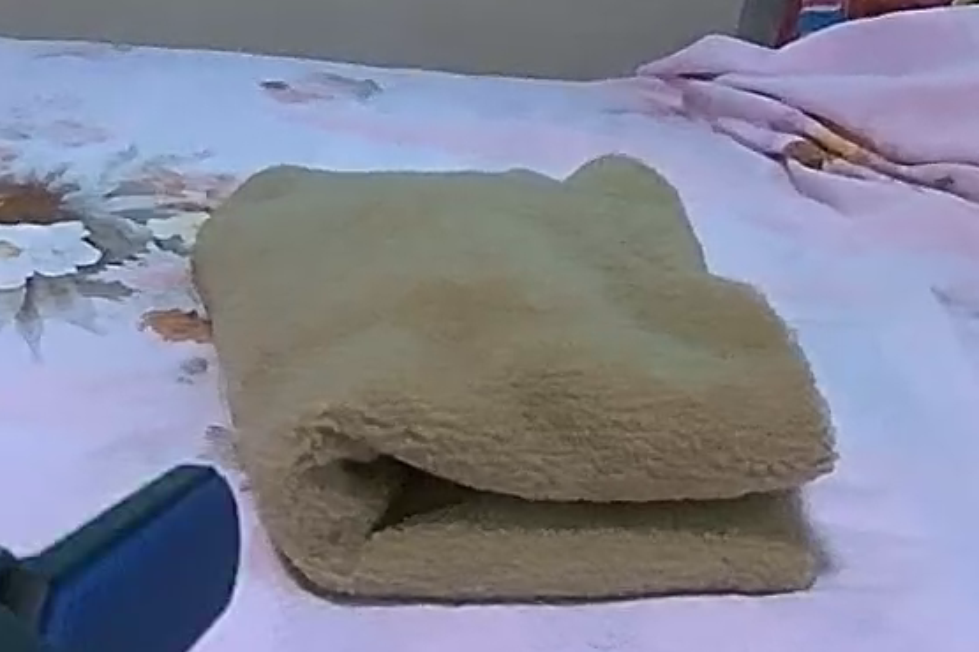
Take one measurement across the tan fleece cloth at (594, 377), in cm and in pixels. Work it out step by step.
Actual size ≈ 25.2 cm
Edge pixels: (227, 390), (808, 371)
Apparent size = √((808 − 227)² + (390 − 371)²) = 581 px
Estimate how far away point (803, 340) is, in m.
0.82
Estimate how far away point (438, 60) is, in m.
2.12
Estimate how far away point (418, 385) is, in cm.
50.5
